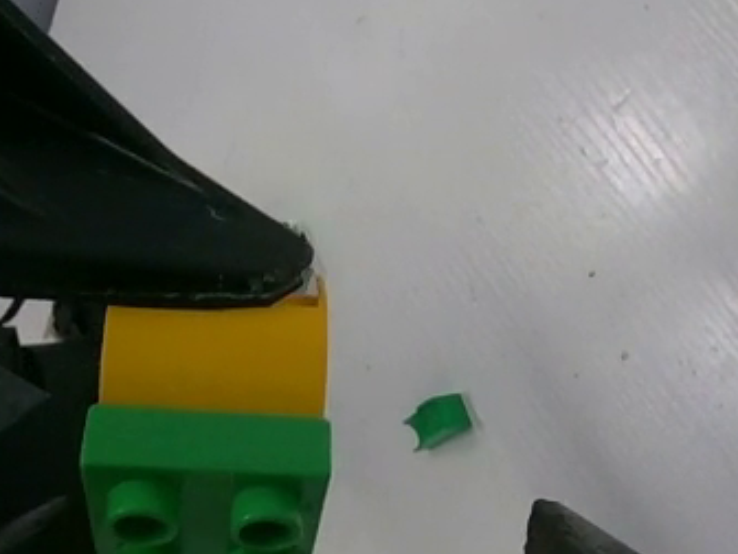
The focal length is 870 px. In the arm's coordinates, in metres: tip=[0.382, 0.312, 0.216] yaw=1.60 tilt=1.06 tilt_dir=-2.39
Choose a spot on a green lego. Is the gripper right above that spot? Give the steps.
Green lego: at (203, 500)
Where the gripper would land: (305, 516)
Offset right in the image ≈ 0.017 m (as if seen from straight overhead; perspective puts the point's pixel left of the landing spot)
Offset up in the image ≈ 0.012 m
Image right, in the arm's axes = (cos(yaw), sin(yaw)) = (cos(1.60), sin(1.60)) = (-0.029, 1.000)
Image up, in the arm's axes = (-sin(yaw), cos(yaw)) = (-1.000, -0.029)
Move = offset right × image right + offset up × image up = 0.017 × (-0.029, 1.000) + 0.012 × (-1.000, -0.029) = (-0.012, 0.017) m
New position = tip + move = (0.382, 0.312) + (-0.012, 0.017) = (0.370, 0.329) m
Length of the move = √((-0.012)² + 0.017²) = 0.021 m
Lined up (within 0.02 m)? 0.021 ≥ 0.02, so no
